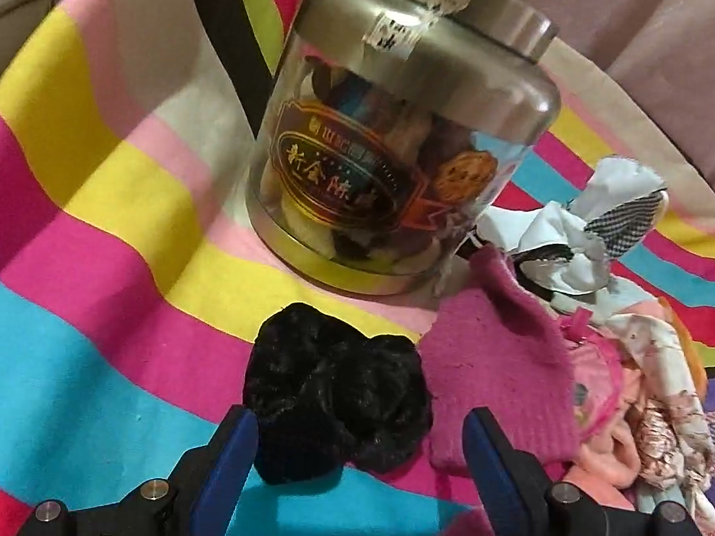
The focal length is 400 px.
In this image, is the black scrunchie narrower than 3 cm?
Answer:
nope
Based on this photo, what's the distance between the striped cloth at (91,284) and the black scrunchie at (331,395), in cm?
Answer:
approx. 10.4 cm
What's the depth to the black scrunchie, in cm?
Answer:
approx. 13.8 cm
